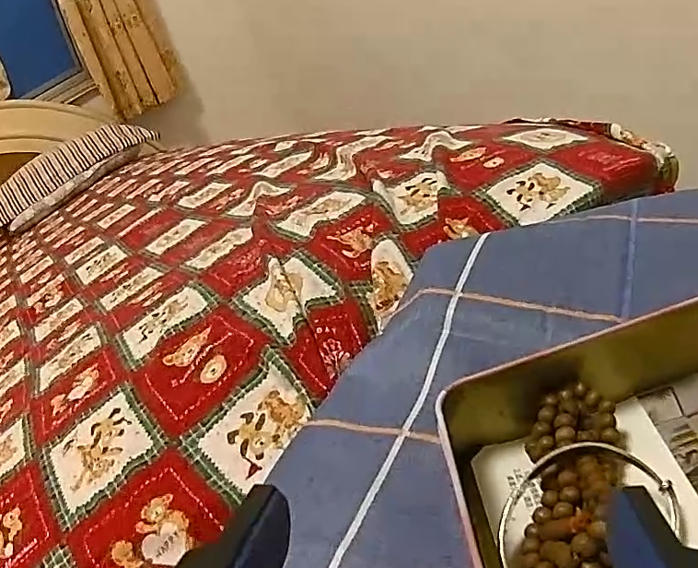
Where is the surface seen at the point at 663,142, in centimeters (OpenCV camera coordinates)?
(78.6, -38.6, 126.2)

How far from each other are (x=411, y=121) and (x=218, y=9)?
1.004m

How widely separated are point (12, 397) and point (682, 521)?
55.2cm

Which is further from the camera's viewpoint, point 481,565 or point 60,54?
point 60,54

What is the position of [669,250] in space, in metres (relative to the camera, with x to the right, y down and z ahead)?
(0.183, -0.023, 0.289)

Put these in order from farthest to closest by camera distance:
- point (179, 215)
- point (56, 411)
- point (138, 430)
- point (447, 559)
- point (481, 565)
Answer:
point (179, 215) > point (56, 411) > point (138, 430) > point (447, 559) > point (481, 565)

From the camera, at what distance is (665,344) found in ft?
0.678

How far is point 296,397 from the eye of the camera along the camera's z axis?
1.066 feet

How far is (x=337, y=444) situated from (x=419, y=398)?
0.148 feet

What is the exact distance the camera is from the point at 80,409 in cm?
38.0

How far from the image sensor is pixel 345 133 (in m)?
0.937

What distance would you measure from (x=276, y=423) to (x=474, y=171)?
0.968ft

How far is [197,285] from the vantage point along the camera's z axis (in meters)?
0.482

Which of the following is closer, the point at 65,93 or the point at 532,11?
the point at 532,11

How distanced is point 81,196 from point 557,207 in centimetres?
150.0

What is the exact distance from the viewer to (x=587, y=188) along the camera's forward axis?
0.424 meters

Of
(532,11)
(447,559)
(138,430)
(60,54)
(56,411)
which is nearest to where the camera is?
(447,559)

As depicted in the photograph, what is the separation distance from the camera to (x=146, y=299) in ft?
1.749

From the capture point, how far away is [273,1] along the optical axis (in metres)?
2.072

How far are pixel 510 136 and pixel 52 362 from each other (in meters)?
0.522

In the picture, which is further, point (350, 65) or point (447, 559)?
point (350, 65)

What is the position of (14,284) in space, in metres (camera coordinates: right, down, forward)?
(-0.643, -0.017, 0.946)

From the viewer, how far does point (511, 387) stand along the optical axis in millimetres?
212
